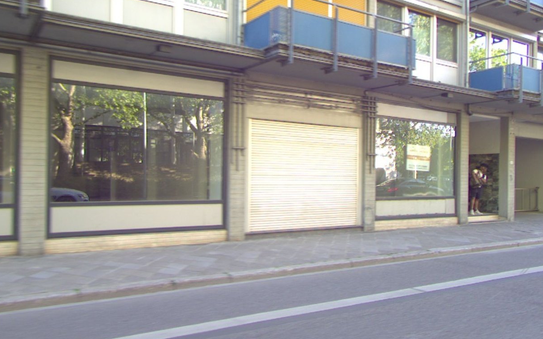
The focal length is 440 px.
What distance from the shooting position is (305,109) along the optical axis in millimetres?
10736

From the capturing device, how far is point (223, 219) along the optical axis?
939 cm

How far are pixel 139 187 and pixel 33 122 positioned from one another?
23.0 feet

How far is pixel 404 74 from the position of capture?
34.4ft

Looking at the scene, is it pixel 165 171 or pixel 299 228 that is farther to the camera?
pixel 165 171

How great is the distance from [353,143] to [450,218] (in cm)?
451

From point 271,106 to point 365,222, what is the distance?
3992 mm

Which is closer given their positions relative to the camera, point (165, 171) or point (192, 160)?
point (192, 160)

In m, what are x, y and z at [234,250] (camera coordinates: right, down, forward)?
(-0.71, 1.46, 8.27)

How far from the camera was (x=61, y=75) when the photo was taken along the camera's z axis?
7593mm

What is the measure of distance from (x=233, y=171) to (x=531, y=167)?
1599 cm

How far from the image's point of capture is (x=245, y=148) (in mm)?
9743

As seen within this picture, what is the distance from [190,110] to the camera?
1145cm

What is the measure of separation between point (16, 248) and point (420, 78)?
32.3ft

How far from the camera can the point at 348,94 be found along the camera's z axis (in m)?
11.5

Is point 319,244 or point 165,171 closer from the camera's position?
point 319,244

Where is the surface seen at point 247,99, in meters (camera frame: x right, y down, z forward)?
(-0.55, -1.47, 9.74)

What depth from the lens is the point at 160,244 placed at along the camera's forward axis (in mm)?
8577

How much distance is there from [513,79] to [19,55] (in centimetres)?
1250

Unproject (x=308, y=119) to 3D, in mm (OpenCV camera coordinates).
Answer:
(861, -1155, 10737)

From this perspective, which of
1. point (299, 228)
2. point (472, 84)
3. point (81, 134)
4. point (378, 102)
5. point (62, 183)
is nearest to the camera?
point (299, 228)

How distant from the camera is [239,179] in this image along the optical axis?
9.57 metres

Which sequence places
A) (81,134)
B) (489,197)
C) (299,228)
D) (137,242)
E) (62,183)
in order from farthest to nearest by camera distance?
(62,183)
(81,134)
(489,197)
(299,228)
(137,242)
